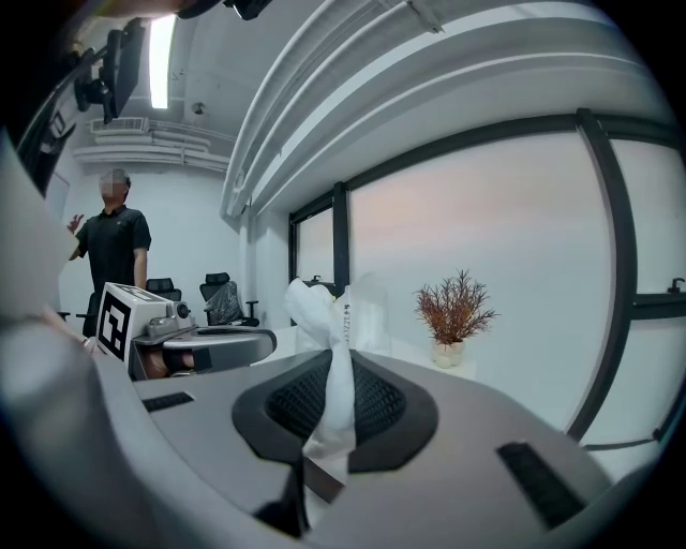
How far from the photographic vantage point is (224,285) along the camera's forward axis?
205.0cm

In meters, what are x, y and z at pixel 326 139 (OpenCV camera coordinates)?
(-0.122, -0.984, 0.999)

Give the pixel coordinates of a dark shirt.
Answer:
(112,253)

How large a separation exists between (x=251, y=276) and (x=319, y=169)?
191.9cm

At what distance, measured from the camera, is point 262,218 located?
2119 mm

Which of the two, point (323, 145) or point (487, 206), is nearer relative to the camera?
point (487, 206)

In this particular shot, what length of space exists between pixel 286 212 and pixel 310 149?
101.7 cm

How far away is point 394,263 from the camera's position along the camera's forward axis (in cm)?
105.1

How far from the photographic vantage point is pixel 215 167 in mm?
1878

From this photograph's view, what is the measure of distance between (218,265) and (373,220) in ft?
8.131

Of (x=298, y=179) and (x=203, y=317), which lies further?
(x=203, y=317)

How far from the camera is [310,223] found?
5.758 feet

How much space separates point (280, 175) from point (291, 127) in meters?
0.705

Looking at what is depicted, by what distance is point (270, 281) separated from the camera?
6.185 ft

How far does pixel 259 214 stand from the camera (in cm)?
220.7

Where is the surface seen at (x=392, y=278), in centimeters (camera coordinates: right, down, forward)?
(33.6, 3.5, 106.6)

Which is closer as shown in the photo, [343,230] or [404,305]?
[404,305]

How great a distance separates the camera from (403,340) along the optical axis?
1.012 metres
